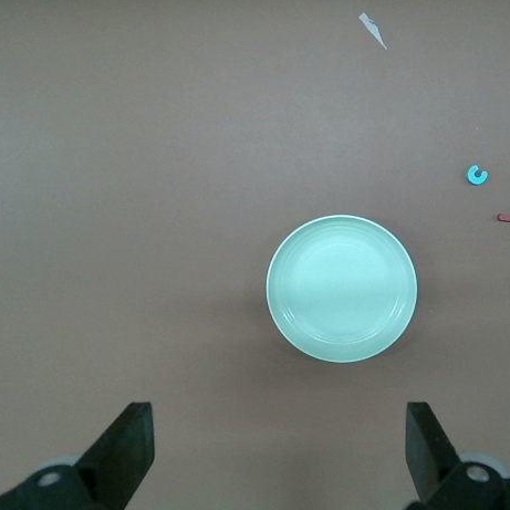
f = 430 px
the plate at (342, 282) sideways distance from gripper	Right by 2.2 inches.
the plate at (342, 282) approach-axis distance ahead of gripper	16.4 inches.
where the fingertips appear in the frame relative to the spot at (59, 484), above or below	Above.
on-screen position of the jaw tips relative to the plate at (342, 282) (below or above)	Below.
